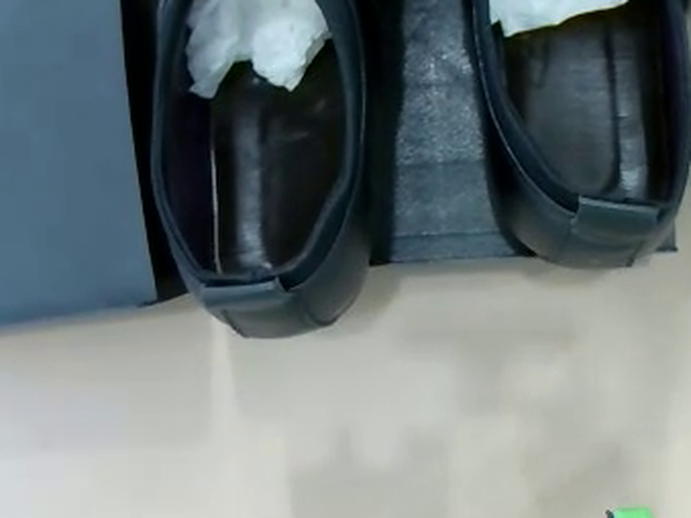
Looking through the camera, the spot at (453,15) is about 30.0 centimetres away.
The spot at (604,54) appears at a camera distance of 26.1 centimetres.
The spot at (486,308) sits 36.0 centimetres from the camera.
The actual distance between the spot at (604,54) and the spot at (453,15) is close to 6.9 centimetres.
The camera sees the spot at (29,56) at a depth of 32.8 centimetres.
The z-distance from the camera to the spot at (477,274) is 36.3 centimetres.
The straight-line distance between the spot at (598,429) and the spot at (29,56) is 33.1 centimetres.
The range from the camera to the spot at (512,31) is 25.6 centimetres.
